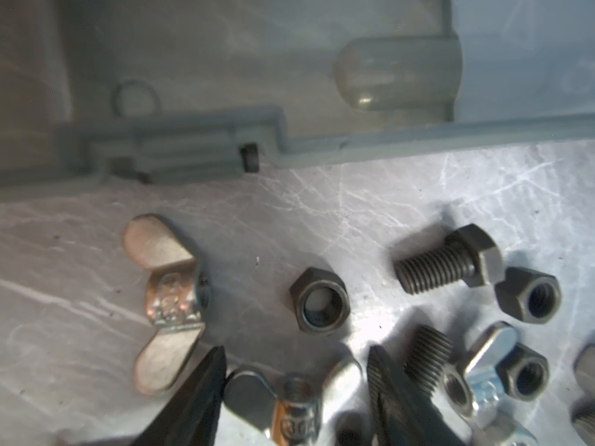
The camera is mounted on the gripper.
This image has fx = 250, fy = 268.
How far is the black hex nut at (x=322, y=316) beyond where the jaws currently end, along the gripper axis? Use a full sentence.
For the fingertips to be even with the black hex nut at (x=322, y=316), the arm must advance 11 millimetres.
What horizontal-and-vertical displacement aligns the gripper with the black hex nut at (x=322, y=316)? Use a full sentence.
In its own frame, the gripper should go toward the black hex nut at (x=322, y=316) by 11 millimetres to the right and 11 millimetres up.
